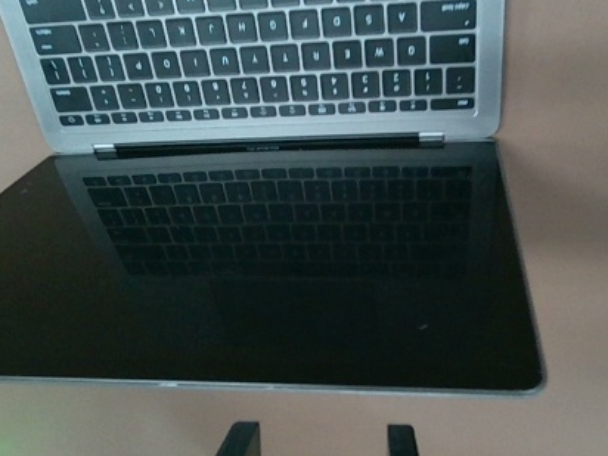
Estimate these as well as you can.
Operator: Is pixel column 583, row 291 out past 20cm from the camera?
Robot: Yes.
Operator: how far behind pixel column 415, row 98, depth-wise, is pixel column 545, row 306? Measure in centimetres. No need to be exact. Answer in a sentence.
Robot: From the camera, pixel column 545, row 306 is more distant than pixel column 415, row 98 by 6cm.
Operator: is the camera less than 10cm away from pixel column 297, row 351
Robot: No.
